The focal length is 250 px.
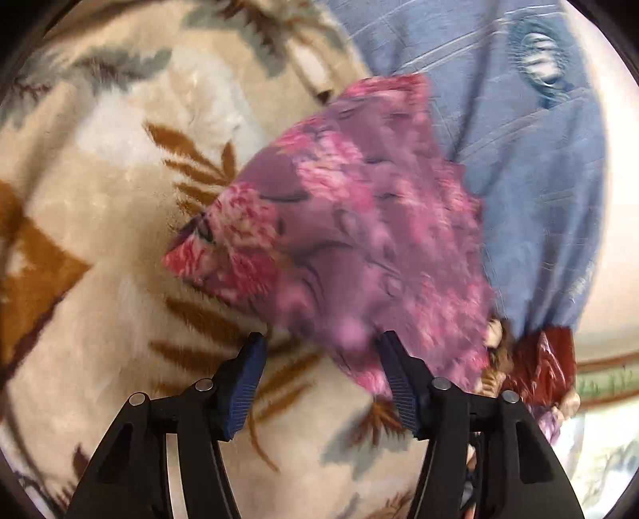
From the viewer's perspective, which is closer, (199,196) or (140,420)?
(140,420)

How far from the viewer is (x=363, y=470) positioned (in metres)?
0.149

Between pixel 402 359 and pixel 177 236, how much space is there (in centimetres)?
11.0

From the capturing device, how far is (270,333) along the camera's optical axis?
0.127 meters

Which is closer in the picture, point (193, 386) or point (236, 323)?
point (193, 386)

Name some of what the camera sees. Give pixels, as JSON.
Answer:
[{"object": "leaf-patterned blanket", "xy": [100, 247]}, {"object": "purple floral garment", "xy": [360, 224]}]

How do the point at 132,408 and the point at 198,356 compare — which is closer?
the point at 132,408

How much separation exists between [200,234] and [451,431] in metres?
0.116

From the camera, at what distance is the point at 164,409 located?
5.9cm

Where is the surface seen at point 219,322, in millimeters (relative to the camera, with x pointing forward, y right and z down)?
(108, -47, 25)

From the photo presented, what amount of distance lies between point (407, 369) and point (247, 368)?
60mm

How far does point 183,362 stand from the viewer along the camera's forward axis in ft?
0.301

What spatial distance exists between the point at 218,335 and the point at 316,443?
0.310ft

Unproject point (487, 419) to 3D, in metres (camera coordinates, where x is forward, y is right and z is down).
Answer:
(0.054, 0.053, 0.048)

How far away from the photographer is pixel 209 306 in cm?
10.5

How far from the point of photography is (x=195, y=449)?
45 millimetres

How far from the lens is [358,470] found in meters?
0.145

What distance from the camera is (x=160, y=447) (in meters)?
0.047
